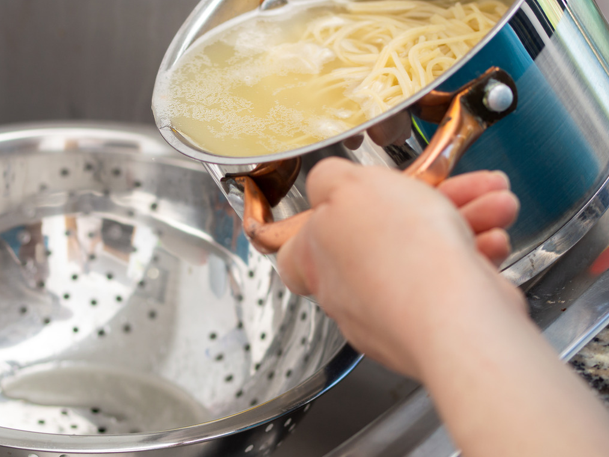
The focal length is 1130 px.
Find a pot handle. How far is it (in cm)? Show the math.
Pixel: (427, 165)
Edge pixels: (244, 231), (516, 92)
Span in pixels = sqrt((516 - 244)**2 + (231 - 92)**2) = 305 px
Physical span ~ 9.8 cm
Depth = focal length * physical span / span in pixels = 1130 * 9.8 / 305 = 36.3 cm
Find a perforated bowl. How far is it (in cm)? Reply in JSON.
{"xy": [53, 307], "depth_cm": 57.9}
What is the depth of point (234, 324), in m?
0.550
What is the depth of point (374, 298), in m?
0.322
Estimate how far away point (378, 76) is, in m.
0.437
